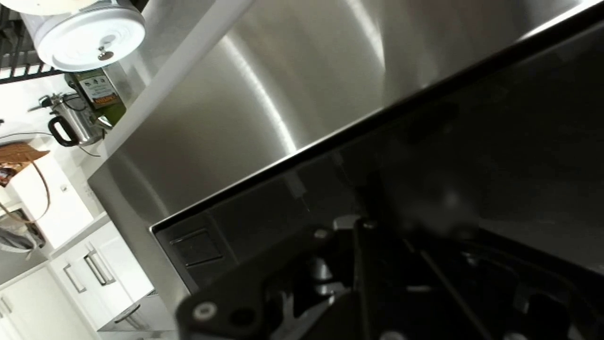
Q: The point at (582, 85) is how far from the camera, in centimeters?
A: roughly 11 cm
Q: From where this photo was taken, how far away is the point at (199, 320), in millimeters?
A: roughly 82 mm
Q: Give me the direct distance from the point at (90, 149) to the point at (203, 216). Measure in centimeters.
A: roughly 157 cm
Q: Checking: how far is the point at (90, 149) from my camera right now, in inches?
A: roughly 61 in
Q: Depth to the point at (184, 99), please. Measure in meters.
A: roughly 0.22 m
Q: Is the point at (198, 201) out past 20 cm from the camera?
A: yes
